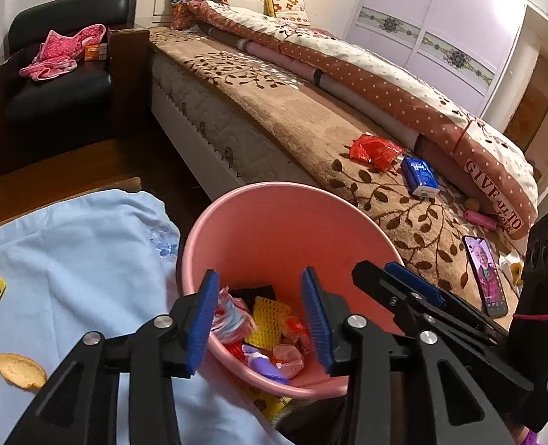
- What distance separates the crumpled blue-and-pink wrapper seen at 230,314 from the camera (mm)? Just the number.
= 294
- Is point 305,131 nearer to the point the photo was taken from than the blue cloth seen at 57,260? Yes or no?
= No
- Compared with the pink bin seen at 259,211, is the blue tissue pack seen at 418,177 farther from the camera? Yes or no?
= Yes
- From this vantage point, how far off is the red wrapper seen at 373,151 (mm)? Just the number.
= 392
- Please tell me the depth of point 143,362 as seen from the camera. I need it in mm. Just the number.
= 55
